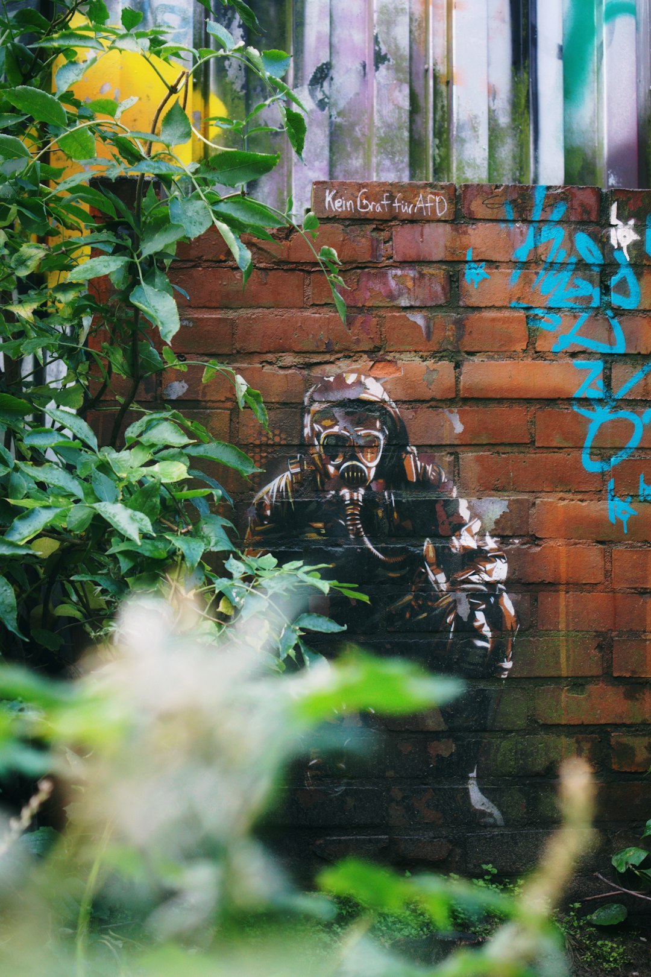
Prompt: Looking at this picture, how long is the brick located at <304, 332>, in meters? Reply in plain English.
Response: The maximum extent of the brick located at <304, 332> is roughly 0.23 m.

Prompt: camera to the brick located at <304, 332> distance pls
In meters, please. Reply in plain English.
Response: The range from the camera to the brick located at <304, 332> is 1.64 m.

